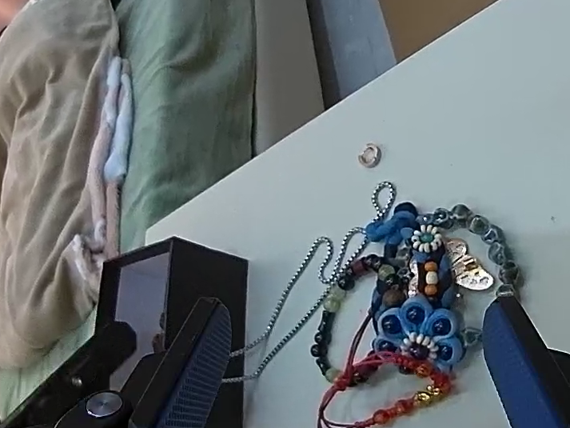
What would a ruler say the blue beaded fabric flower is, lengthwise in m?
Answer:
0.037
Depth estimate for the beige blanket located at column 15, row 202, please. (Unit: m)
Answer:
0.578
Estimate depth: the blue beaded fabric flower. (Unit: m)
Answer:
0.200
